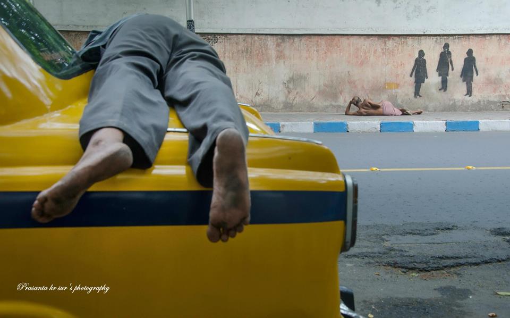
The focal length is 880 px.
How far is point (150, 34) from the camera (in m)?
2.34
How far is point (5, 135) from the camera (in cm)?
198.6
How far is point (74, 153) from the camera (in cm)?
199.1
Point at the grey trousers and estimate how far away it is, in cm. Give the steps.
Location: (158, 84)
Edges: (103, 51), (245, 142)
Size in pixels = √((245 − 103)² + (142 − 51)²) = 169 px
Actual size ≈ 41.4 cm
Depth = focal length × actual size ÷ size in pixels = 880 × 41.4 ÷ 169 = 215.6 cm
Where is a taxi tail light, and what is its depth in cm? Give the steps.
Location: (350, 212)
Edges: (348, 250), (351, 177)
Size in pixels = √((351 − 348)² + (250 − 177)²) = 73 px
Actual size ≈ 17.7 cm
Depth = focal length × actual size ÷ size in pixels = 880 × 17.7 ÷ 73 = 213.4 cm
